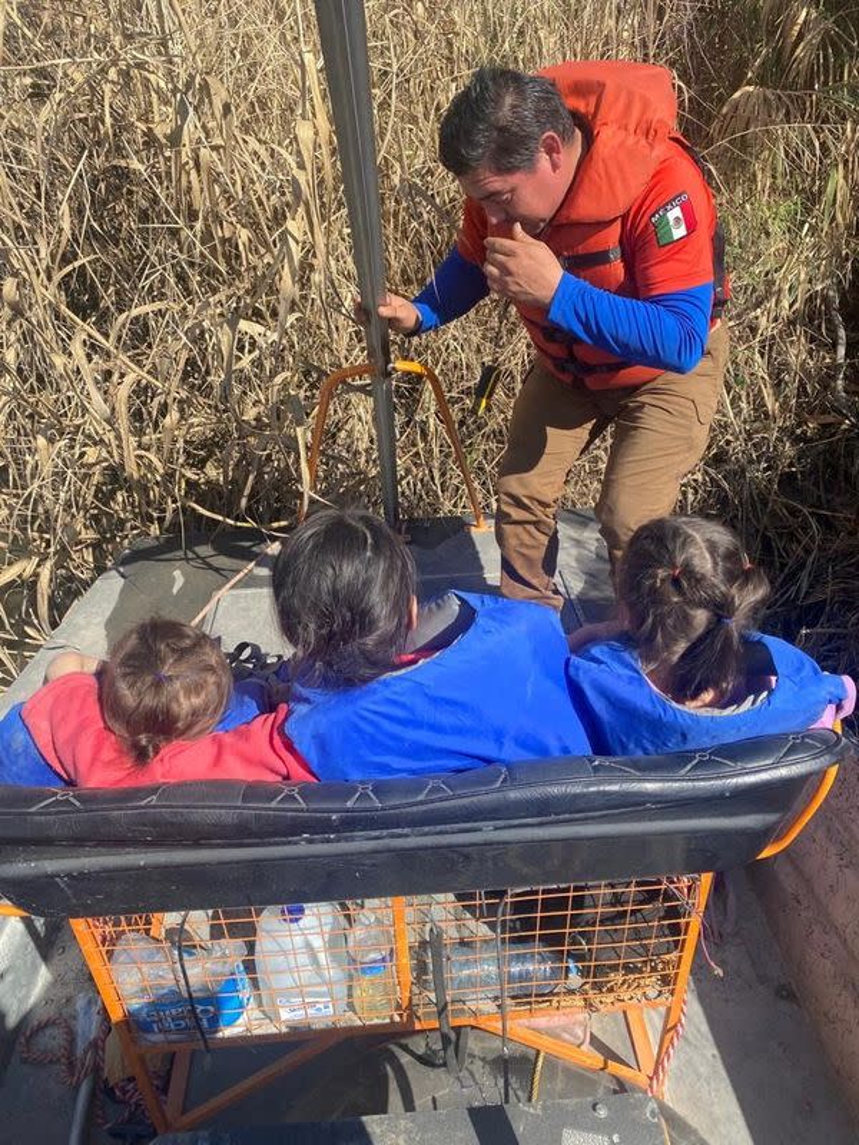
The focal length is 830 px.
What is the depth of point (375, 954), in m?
1.54
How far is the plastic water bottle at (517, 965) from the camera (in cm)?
158.4
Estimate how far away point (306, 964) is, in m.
1.50
